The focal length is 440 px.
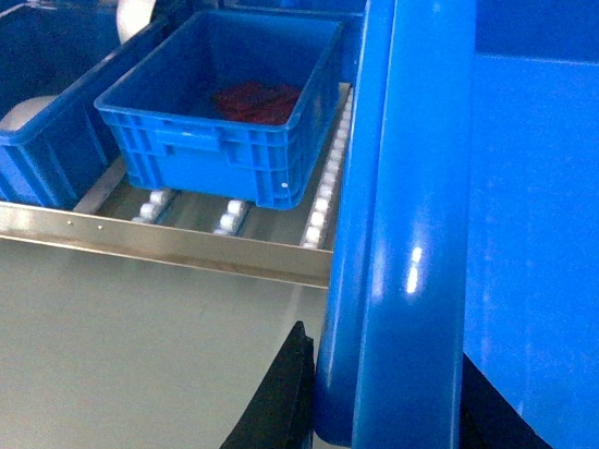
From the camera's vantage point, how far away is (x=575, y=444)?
0.195 meters

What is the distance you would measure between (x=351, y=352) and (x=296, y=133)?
61.6 centimetres

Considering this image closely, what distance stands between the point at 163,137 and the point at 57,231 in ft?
0.980

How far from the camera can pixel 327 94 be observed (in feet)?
2.760

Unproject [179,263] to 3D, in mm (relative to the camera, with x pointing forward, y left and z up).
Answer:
(766, 205, -67)

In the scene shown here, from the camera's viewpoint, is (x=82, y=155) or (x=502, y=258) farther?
(x=82, y=155)

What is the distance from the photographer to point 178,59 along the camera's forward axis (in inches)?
34.91

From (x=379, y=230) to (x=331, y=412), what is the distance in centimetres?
3.5

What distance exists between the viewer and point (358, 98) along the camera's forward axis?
0.301ft

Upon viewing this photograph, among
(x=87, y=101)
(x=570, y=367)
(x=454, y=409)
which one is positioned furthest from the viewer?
(x=87, y=101)

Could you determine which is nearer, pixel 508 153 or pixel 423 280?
pixel 423 280

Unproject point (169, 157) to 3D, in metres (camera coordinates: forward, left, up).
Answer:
(0.722, 0.208, 0.108)

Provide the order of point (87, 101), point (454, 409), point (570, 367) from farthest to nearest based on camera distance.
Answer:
point (87, 101) > point (570, 367) > point (454, 409)

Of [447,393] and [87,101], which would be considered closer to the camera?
[447,393]

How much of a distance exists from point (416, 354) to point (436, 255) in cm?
1.6

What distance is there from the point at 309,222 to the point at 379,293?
0.676 m

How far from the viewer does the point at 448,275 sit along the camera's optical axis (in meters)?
0.069

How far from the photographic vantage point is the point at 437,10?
0.086m

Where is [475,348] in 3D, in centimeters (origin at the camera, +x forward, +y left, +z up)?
(21.5, -8.9, -6.3)

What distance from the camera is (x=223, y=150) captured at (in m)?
0.681

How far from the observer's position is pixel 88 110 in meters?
0.753

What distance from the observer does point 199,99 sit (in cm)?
97.5
